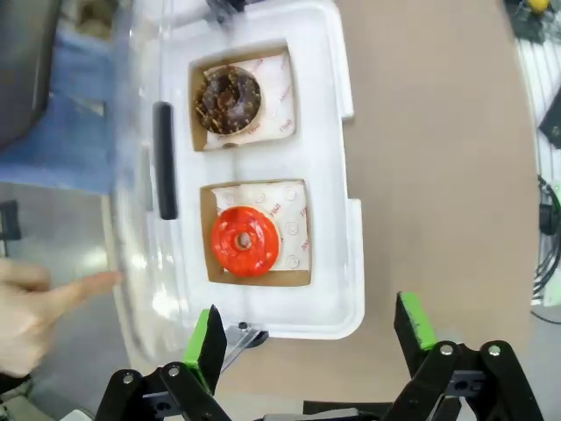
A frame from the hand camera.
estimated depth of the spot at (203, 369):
10.6 cm
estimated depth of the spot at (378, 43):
36.2 cm
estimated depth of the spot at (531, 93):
41.9 cm
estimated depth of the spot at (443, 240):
36.6 cm
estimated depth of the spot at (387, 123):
37.1 cm
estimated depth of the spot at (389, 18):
35.3 cm
